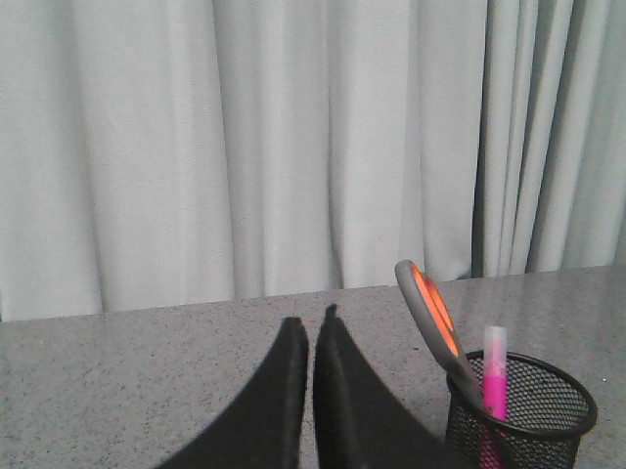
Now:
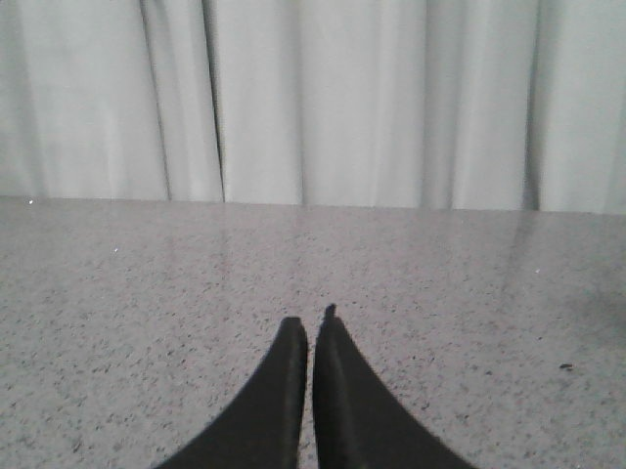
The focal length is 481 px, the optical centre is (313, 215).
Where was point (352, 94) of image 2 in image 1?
[150, 190]
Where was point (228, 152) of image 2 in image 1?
[0, 266]
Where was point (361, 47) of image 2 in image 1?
[155, 143]
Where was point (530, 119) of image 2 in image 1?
[329, 202]
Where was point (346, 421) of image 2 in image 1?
on the gripper
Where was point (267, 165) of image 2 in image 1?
[54, 274]
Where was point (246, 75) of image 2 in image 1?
[17, 180]
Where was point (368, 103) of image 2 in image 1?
[168, 199]
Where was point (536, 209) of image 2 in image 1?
[341, 287]
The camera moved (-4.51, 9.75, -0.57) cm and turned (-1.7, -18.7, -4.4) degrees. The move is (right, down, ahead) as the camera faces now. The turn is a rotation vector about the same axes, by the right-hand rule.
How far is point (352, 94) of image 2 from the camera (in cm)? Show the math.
In image 1: (150, 190)
Lens distortion: small
With the camera's turn undone = (150, 190) rotated by (1.7, 18.7, 4.4) degrees = (315, 171)
Disparity in y = 171 - 94 = 77 px
Pixels from centre = 171 - 215 = -44 px
Depth = (focal length * move down - pixels from centre * move ahead) / disparity = (481 * 9.75 - (-44) * (-0.57)) / 77 = (4689.75 - 25.08) / 77 = 4664.67 / 77 = 60.6 cm
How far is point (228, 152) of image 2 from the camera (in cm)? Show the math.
In image 1: (0, 266)
Lens distortion: small
With the camera's turn undone = (0, 266) rotated by (1.7, 18.7, 4.4) degrees = (188, 230)
Disparity in y = 230 - 152 = 78 px
Pixels from centre = 230 - 215 = 15 px
Depth = (focal length * move down - pixels from centre * move ahead) / disparity = (481 * 9.75 - 15 * (-0.57)) / 78 = (4689.75 - (-8.55)) / 78 = 4698.3 / 78 = 60.2 cm
